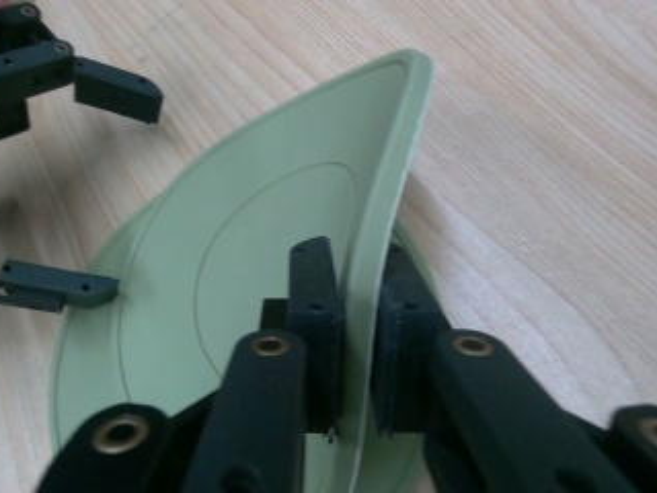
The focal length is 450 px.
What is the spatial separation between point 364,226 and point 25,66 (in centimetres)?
17.4

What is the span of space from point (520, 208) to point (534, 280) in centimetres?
2.7

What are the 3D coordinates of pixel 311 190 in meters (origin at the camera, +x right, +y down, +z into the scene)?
(-0.007, -0.021, 0.168)

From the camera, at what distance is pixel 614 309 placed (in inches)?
5.75

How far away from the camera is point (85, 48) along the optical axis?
28.3 cm

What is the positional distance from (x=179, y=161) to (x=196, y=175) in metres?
0.035

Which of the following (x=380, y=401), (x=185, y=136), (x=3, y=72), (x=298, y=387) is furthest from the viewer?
(x=185, y=136)

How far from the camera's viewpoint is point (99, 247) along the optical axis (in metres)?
0.211

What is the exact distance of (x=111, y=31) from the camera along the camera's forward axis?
282 mm

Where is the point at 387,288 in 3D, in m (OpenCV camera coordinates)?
(0.011, 0.008, 0.088)

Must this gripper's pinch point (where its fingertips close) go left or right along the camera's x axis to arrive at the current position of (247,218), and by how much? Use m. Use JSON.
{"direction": "left", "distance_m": 0.035}

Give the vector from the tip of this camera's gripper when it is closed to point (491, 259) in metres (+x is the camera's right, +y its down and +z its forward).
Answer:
(0.055, -0.002, 0.049)

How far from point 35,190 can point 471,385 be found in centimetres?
26.2

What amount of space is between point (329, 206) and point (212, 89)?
0.118 m

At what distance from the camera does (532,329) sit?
150 mm

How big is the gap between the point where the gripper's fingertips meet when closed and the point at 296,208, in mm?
61

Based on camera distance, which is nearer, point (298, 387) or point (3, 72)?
point (298, 387)

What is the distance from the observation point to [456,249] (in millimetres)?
167

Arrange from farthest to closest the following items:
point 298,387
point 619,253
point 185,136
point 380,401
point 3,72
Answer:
point 185,136 > point 3,72 > point 619,253 > point 380,401 > point 298,387

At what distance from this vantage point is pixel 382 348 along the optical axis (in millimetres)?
84

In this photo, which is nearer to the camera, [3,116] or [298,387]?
[298,387]

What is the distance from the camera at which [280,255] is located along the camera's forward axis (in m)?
0.162

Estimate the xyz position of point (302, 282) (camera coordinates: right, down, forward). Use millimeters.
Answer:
(-5, 7, 91)

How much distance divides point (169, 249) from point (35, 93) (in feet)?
0.311

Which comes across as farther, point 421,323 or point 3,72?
point 3,72

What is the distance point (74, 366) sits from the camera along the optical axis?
0.180 metres

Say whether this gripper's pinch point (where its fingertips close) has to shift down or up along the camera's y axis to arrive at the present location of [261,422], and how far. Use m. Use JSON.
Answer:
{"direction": "down", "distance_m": 0.016}
